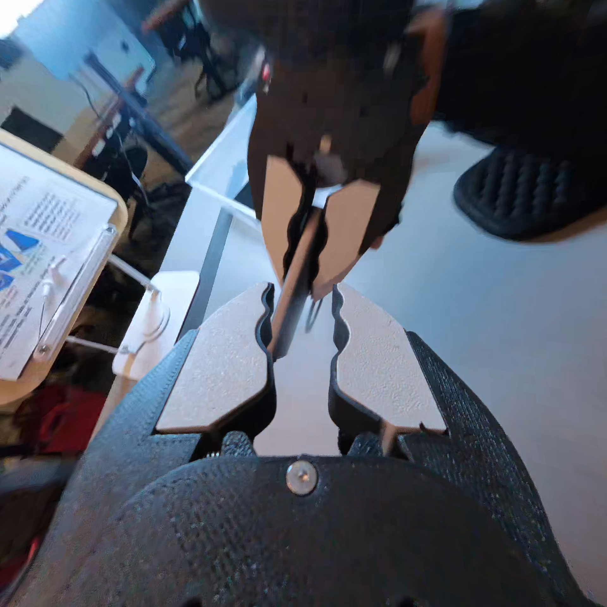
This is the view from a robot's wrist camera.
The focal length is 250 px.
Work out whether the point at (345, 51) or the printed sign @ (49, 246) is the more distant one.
The printed sign @ (49, 246).
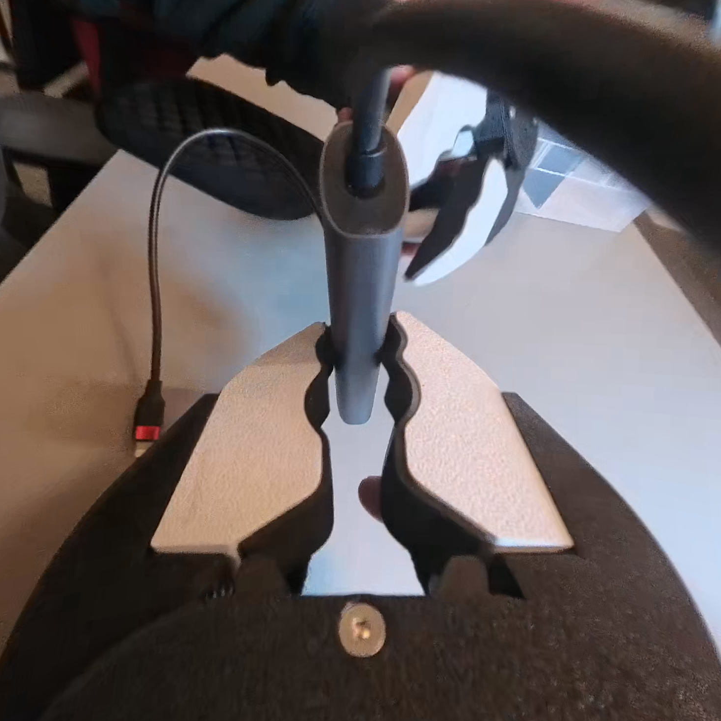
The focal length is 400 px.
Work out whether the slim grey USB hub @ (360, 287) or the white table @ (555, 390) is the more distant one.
The white table.
